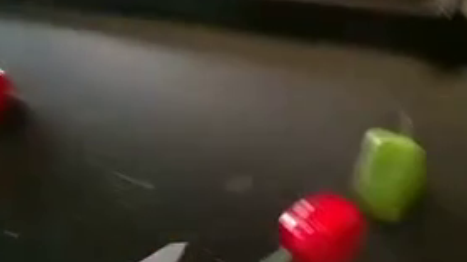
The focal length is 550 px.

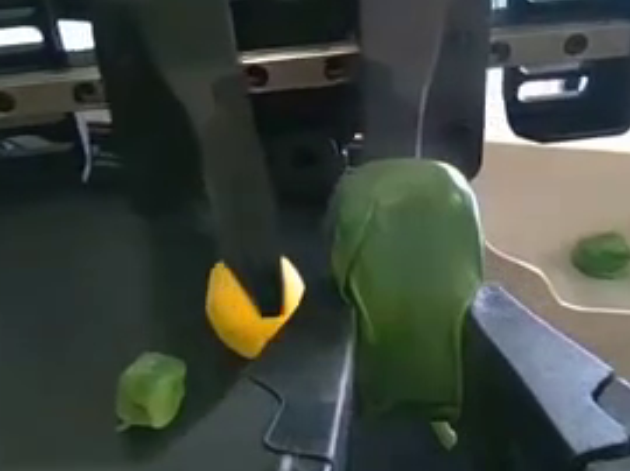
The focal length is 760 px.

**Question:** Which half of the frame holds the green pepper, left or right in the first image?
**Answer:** Right.

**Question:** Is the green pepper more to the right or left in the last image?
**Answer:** Left.

